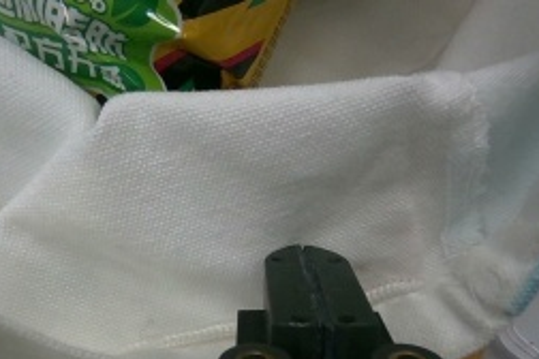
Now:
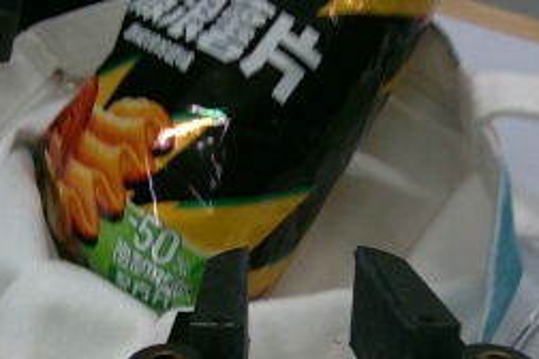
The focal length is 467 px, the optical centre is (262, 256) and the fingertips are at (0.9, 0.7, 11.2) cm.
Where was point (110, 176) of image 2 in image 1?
out of view
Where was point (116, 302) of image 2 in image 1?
[21, 72]
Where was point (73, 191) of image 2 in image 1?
out of view
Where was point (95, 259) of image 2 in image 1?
out of view
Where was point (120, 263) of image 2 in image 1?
[3, 11]
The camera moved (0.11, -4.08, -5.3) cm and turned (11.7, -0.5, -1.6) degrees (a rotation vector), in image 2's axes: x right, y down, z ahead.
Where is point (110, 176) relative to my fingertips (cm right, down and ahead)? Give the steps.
Same point in image 1: out of view, so can't triangulate
Depth ≈ 16.7 cm
Right of the camera = (x - centre x) · depth / focal length = (110 - 262) · 16.7 / 467 = -5.4 cm
Down from the camera = (y - centre y) · depth / focal length = (176 - 256) · 16.7 / 467 = -2.9 cm
From the fingertips = (right, down, depth) - fingertips = (-5.4, -2.9, 16.7) - (0.9, 0.7, 11.2) = (-6.3, -3.6, 5.5) cm
If I closed now, would that point be between the fingertips? no
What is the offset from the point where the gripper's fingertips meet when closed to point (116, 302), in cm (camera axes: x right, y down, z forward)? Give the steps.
Same point in image 1: (21, 72)
Lens distortion: small
Corrected for the turn = (21, 72) rotated by (-11.7, 0.5, 1.6) degrees = (43, 170)
Disparity in y = 170 - 302 = -132 px
Pixels from centre = 170 - 256 = -86 px
Depth = (focal length · move down - pixels from centre · move ahead) / disparity = (467 · (-4.08) - (-86) · (-5.3)) / (-132) = (-1905.36 - 455.8) / (-132) = -2361.16 / (-132) = 17.9 cm
Right of the camera = (x - centre x) · depth / focal length = (116 - 262) · 17.9 / 467 = -5.6 cm
Down from the camera = (y - centre y) · depth / focal length = (302 - 256) · 17.9 / 467 = 1.8 cm
From the fingertips = (right, down, depth) - fingertips = (-5.6, 1.8, 17.9) - (0.9, 0.7, 11.2) = (-6.5, 1.1, 6.7) cm
If I closed now, would that point be between the fingertips? no
